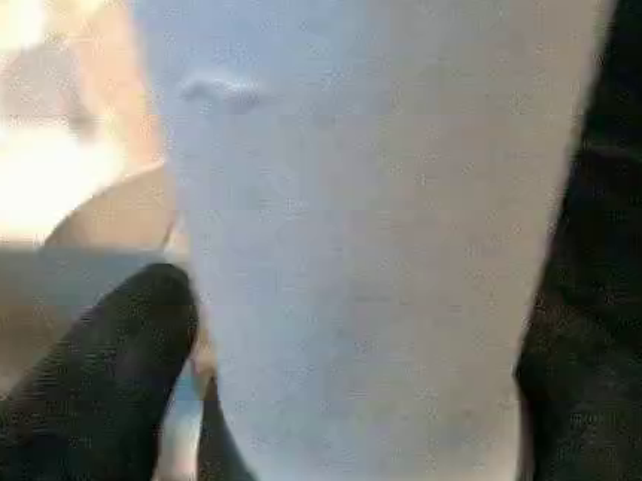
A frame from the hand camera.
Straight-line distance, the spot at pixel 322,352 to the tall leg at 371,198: 19 mm.
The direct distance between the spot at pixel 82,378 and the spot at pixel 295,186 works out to 42 mm.
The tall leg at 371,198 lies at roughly 49 mm from the camera.
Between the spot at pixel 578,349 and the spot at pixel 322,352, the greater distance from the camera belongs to the spot at pixel 578,349.
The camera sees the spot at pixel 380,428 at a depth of 67 mm.
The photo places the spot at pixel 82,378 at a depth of 72 mm.
